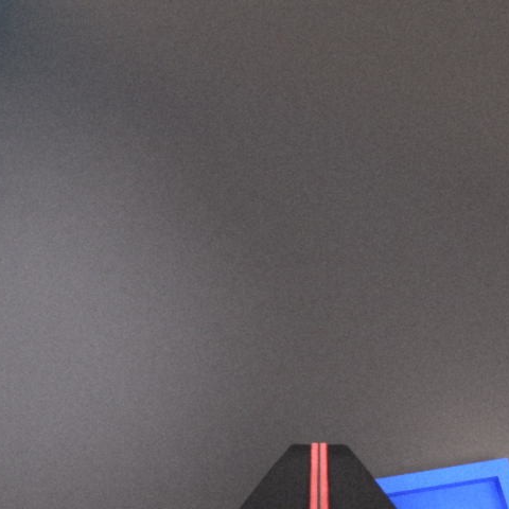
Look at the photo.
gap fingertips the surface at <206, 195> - 27.6 cm.
